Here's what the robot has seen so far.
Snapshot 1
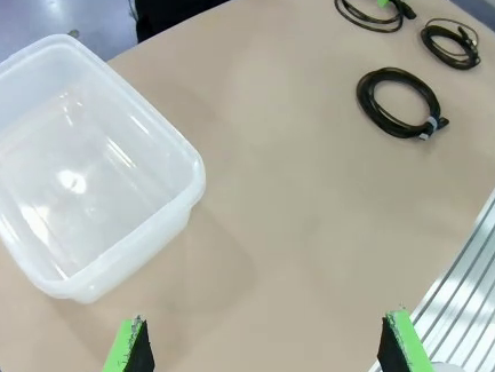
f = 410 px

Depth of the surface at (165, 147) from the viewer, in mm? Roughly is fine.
456
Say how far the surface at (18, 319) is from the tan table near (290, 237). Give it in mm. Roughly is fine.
350
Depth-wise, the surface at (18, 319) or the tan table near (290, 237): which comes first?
surface at (18, 319)
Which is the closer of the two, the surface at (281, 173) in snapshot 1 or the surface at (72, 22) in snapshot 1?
surface at (281, 173) in snapshot 1
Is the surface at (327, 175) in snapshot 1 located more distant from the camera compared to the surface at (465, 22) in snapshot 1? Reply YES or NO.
NO.
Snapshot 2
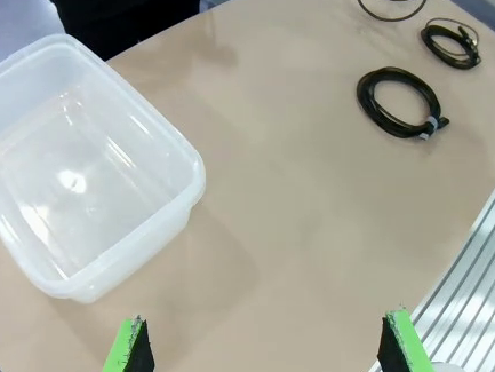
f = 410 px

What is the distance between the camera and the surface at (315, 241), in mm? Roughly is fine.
516
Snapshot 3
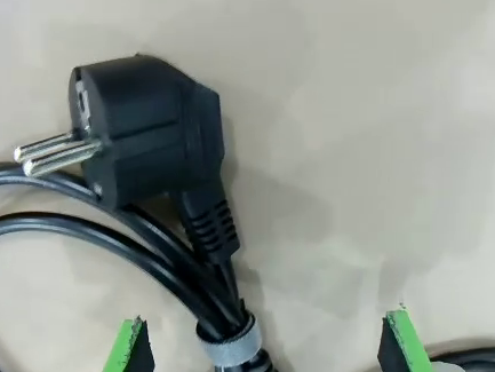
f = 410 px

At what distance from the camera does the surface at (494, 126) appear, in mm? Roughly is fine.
125
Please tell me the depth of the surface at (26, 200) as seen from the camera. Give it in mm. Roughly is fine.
134
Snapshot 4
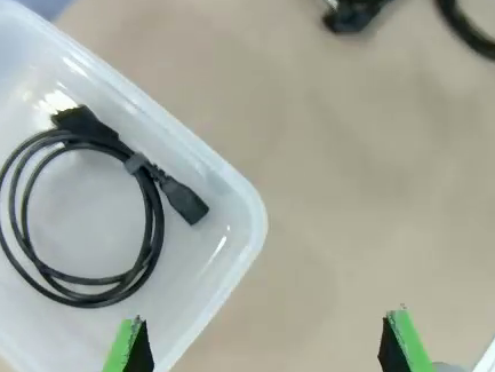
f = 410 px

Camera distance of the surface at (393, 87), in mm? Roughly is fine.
411
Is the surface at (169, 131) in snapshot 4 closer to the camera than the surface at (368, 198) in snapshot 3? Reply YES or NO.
NO.
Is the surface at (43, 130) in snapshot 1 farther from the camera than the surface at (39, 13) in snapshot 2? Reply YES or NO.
NO.
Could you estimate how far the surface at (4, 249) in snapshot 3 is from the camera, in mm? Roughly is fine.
141
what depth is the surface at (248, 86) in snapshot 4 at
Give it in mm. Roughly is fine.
407
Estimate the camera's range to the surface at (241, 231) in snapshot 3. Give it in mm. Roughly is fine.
139
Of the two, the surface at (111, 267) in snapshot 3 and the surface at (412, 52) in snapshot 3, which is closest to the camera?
surface at (412, 52) in snapshot 3
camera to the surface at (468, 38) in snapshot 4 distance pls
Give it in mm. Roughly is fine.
414
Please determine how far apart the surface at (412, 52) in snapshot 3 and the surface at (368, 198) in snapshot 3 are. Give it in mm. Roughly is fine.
50
